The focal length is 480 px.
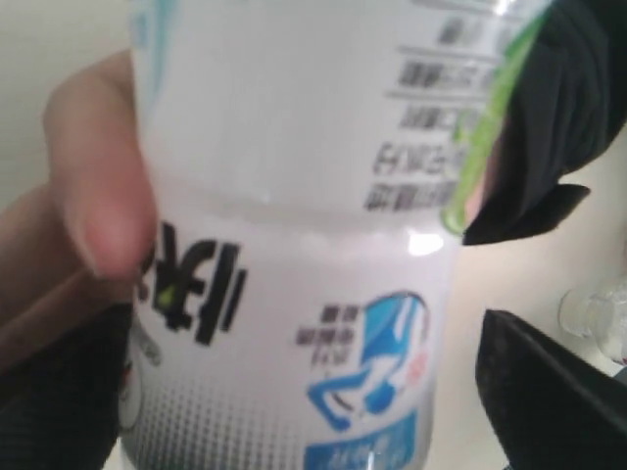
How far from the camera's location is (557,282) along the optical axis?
391mm

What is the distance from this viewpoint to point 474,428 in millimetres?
367

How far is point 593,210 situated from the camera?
40.7 centimetres

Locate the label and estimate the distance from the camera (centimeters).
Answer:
(293, 246), 7.1 centimeters

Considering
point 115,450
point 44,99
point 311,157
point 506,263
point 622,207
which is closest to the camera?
point 311,157

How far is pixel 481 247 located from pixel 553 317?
114 mm

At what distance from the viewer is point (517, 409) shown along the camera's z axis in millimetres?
103

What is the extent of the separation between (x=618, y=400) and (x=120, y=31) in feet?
0.640

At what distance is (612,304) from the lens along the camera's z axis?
36.6 centimetres

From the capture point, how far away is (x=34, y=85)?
17.6cm

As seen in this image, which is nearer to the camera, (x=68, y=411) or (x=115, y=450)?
(x=68, y=411)

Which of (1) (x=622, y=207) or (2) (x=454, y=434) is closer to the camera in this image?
(2) (x=454, y=434)

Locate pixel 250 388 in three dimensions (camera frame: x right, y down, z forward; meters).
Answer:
(-0.010, 0.027, 0.075)

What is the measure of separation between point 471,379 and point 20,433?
0.337 metres

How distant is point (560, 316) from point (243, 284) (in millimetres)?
382

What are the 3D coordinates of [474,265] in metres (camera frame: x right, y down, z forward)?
(0.113, 0.036, 0.335)

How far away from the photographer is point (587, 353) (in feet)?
1.412

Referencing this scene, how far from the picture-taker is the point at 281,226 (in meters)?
0.071
